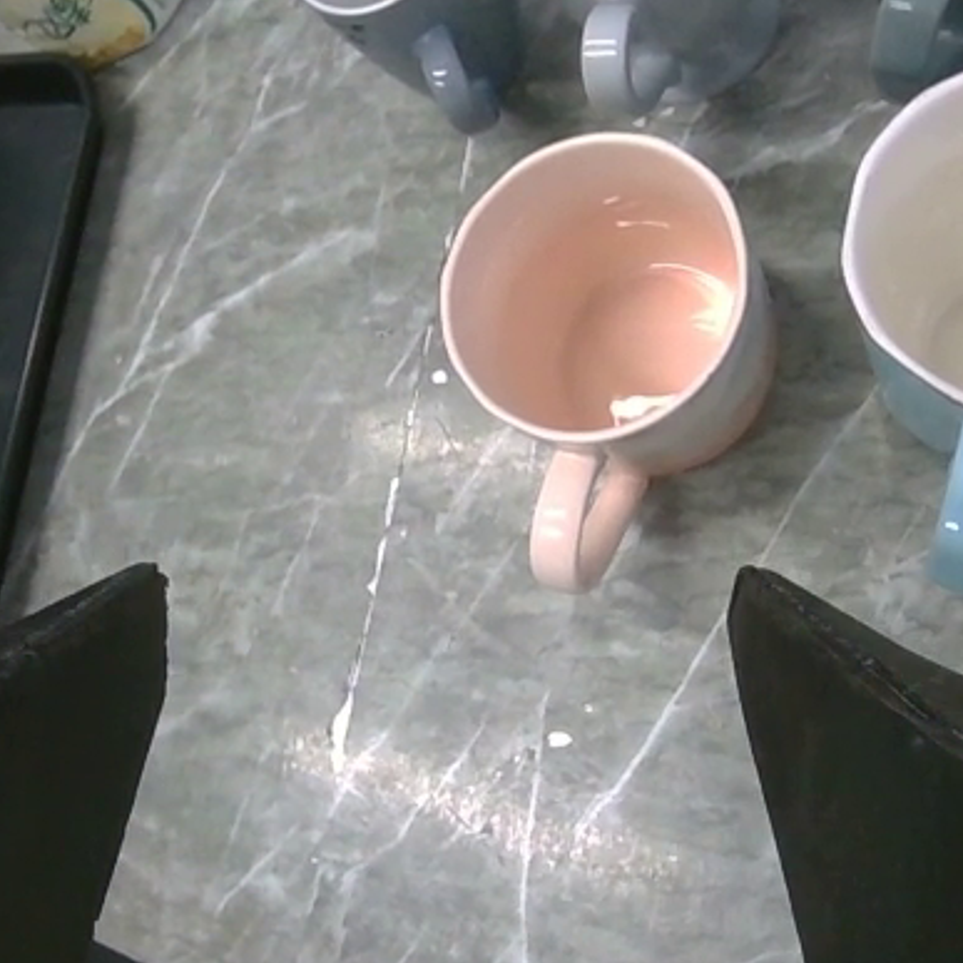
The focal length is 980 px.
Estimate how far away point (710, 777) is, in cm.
32.0
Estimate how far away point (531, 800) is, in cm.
34.2
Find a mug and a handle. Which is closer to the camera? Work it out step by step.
Mug: pixel (603, 289), depth ≈ 34.8 cm
Handle: pixel (576, 531), depth ≈ 26.9 cm
Depths: 26.9 < 34.8
Closer to the camera: handle
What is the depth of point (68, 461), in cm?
45.1
